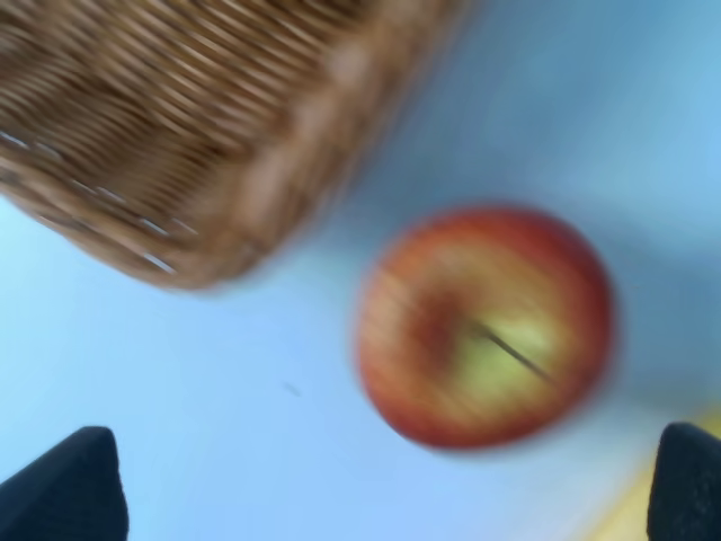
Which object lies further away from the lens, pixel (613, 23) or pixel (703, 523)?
pixel (613, 23)
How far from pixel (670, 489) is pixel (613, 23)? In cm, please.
17.7 cm
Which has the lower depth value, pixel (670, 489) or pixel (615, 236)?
pixel (670, 489)
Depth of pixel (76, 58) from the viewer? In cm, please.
25.1 cm
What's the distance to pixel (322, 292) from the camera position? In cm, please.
26.4 cm
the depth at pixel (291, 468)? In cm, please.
27.7 cm
